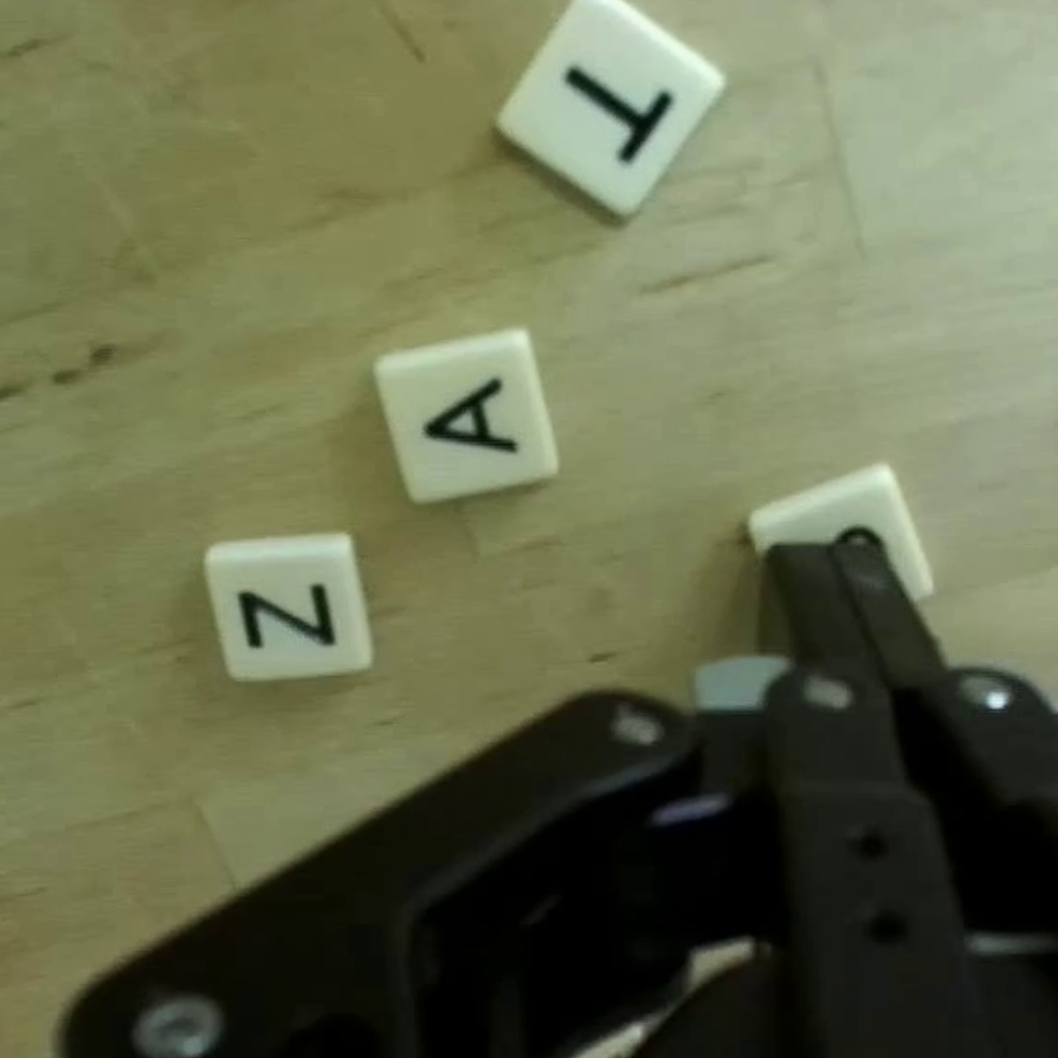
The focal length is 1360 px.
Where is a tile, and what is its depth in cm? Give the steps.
Position in the image: (615, 91)
Endpoints: (557, 171), (659, 27)
Apparent size = sqrt((659 - 557)^2 + (171 - 27)^2) = 176 px
Physical size: about 1.9 cm
Distance = focal length * physical size / apparent size = 1360 * 1.9 / 176 = 14.7 cm
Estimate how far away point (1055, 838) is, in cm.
9.8
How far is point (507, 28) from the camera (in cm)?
15.0
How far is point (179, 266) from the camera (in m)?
0.161
